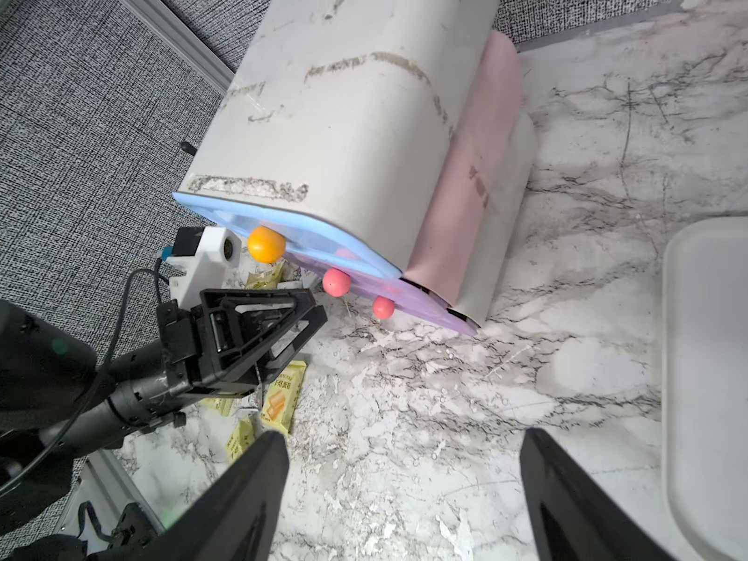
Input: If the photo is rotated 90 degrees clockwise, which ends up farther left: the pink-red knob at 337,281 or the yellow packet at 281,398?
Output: The yellow packet
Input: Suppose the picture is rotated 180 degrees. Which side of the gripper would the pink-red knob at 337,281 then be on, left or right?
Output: Right
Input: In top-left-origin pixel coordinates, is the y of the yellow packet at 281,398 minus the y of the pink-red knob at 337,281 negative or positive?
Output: Positive
